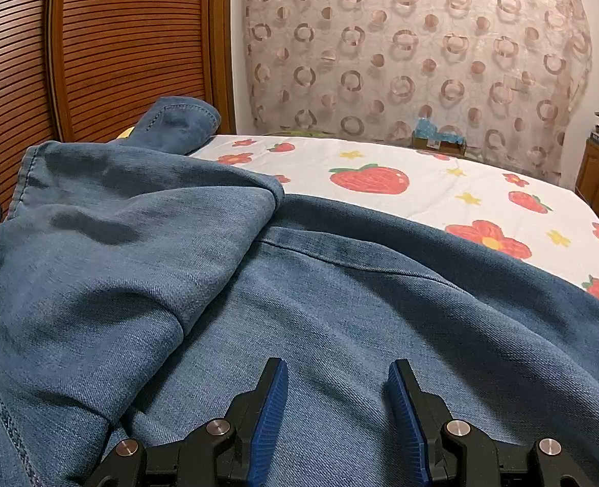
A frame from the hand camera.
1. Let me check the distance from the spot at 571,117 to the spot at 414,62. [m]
1.0
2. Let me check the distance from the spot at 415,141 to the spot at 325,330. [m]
1.8
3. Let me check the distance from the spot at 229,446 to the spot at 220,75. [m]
1.5
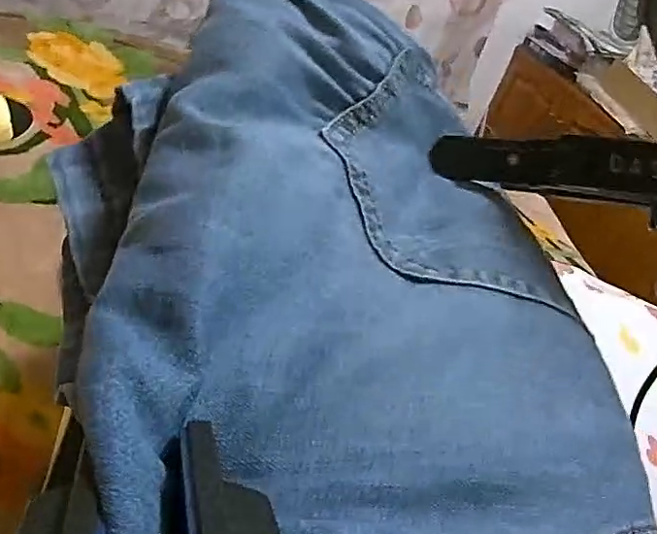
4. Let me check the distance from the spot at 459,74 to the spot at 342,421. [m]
2.2
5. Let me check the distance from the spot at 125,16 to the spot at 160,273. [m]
1.8
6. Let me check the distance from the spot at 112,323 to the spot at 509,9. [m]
2.3
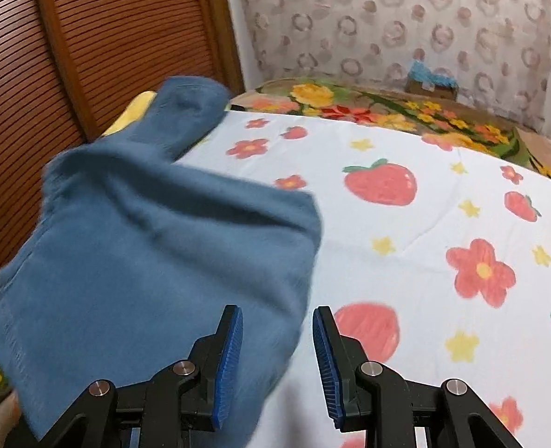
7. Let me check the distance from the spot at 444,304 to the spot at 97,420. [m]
0.2
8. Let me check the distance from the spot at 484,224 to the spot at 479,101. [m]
1.8
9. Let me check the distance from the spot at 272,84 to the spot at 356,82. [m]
0.7
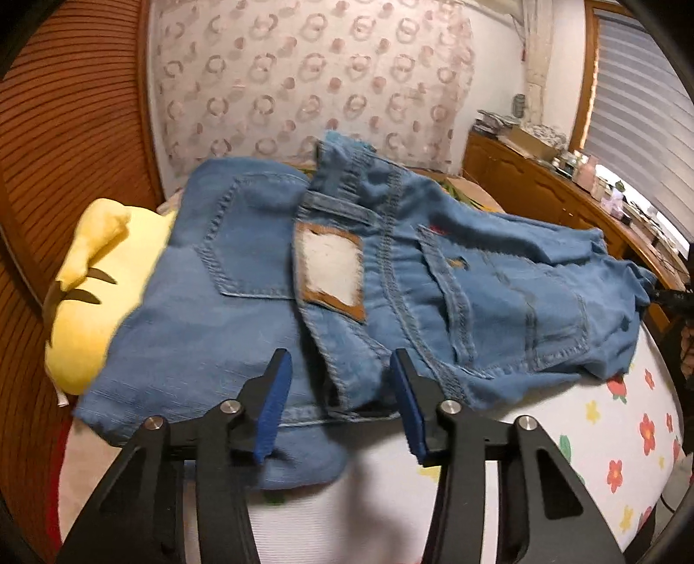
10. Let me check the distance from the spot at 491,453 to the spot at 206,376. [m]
0.1
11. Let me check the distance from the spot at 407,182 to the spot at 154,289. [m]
0.2
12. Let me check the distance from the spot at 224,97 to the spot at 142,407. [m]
1.9
